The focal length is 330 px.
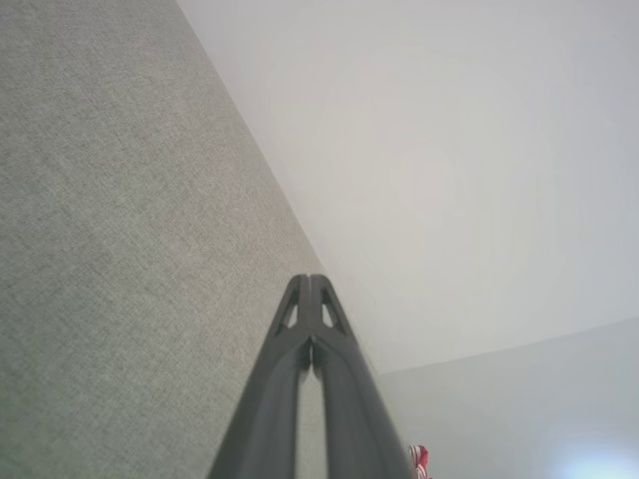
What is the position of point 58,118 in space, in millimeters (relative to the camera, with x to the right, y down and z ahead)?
(-143, -66, 172)

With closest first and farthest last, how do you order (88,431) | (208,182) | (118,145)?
(88,431) < (118,145) < (208,182)

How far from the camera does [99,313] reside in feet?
0.537

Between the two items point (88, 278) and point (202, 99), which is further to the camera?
point (202, 99)

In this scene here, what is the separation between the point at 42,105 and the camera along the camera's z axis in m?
0.165

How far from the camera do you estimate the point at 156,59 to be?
0.909 feet

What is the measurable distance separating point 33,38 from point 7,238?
123 millimetres

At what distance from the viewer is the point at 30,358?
0.134 meters

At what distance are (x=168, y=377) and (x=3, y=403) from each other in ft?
0.254

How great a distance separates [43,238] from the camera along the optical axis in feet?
0.489

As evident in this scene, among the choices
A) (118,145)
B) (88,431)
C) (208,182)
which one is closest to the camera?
(88,431)

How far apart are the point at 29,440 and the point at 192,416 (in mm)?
84

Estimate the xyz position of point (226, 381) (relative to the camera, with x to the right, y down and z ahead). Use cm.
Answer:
(-6.4, 9.8, 22.6)

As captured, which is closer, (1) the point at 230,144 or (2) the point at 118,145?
(2) the point at 118,145

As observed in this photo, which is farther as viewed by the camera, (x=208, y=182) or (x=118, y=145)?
(x=208, y=182)

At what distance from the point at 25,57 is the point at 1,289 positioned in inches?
5.01

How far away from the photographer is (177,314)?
20.7 centimetres

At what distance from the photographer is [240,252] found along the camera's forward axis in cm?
28.9

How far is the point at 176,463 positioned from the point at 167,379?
4.5 centimetres

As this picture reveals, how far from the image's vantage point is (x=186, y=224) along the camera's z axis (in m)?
0.238

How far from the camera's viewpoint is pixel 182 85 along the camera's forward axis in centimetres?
30.1

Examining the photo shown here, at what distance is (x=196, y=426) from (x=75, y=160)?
0.168 meters

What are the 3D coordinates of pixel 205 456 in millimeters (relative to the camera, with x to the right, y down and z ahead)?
(-68, 131, 196)
